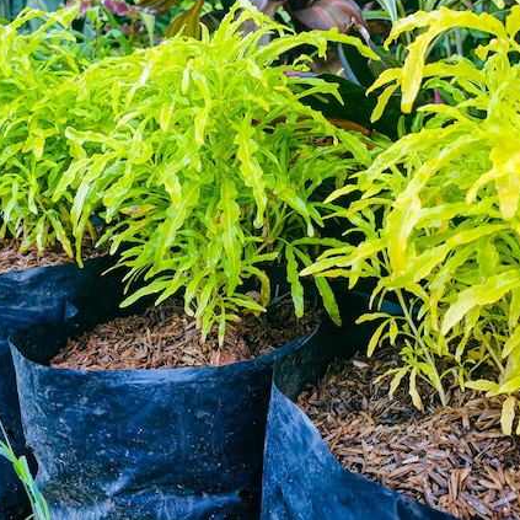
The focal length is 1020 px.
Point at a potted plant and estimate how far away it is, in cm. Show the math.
Pixel: (199, 246)
Edge pixels: (122, 515), (255, 10)
Size in pixels = √((255 - 122)² + (515 - 10)²) = 522 px
Real size ≈ 46.5 cm
Distance = focal length · real size / size in pixels = 1020 · 46.5 / 522 = 90.9 cm
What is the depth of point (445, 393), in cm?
85.3
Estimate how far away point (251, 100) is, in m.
0.887
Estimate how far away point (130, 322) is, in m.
1.042
